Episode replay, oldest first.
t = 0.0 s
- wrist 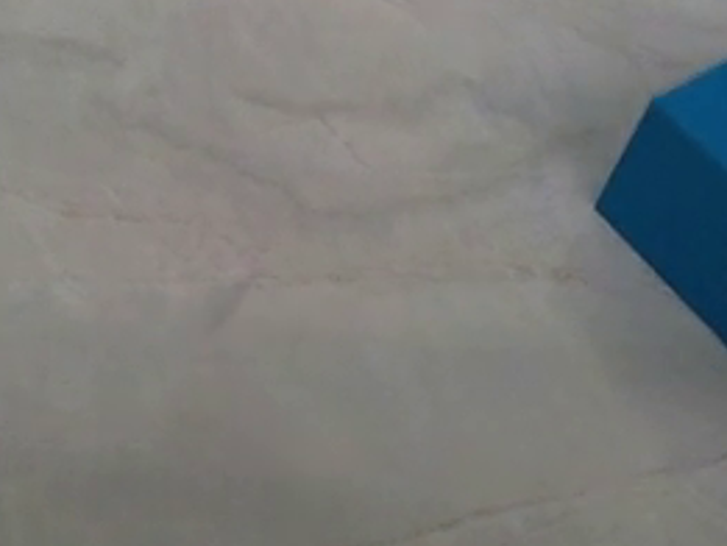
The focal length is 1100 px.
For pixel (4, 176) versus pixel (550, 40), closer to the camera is pixel (4, 176).
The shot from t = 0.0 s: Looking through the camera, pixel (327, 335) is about 0.191 m away.
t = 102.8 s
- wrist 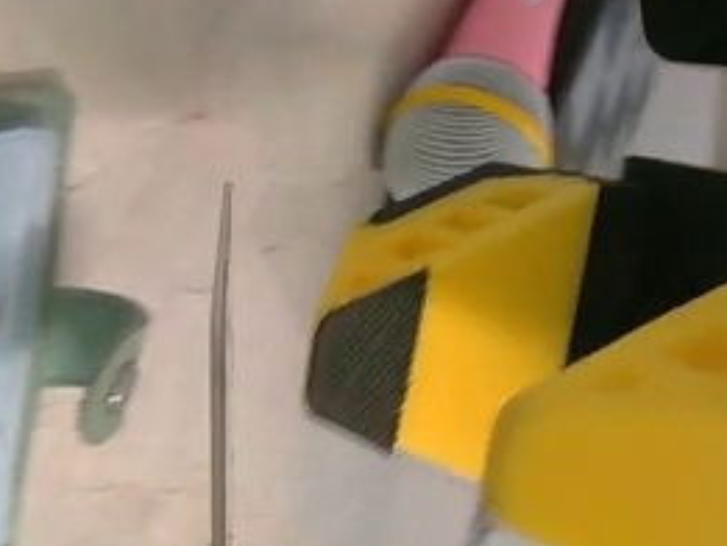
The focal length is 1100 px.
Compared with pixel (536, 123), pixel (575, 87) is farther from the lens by 0.071 m.
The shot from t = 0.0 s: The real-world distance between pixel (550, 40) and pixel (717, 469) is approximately 0.096 m.
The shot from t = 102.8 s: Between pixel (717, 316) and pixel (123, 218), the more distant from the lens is pixel (123, 218).
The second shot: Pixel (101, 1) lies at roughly 0.199 m from the camera.
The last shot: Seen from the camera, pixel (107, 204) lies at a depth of 0.222 m.
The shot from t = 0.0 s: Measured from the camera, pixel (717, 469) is 0.189 m away.
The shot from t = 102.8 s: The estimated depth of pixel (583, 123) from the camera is 0.447 m.
